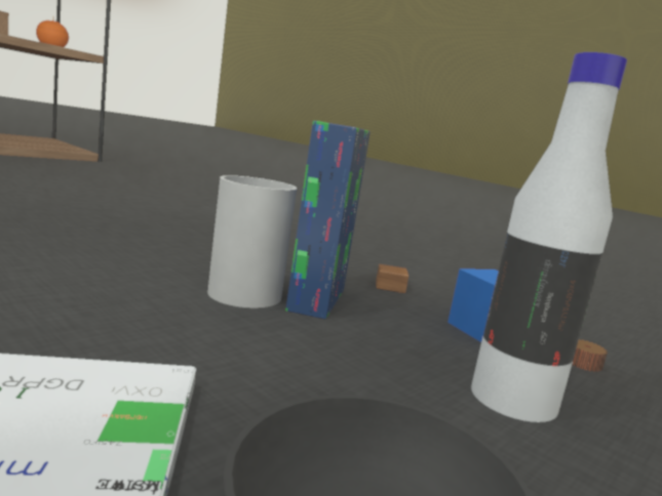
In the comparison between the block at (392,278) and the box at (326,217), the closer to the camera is the box.
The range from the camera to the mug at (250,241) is 441mm.
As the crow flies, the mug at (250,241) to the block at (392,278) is 188mm.
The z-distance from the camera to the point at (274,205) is 440mm.
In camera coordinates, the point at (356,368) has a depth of 369mm.
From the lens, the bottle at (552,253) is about 307mm away.
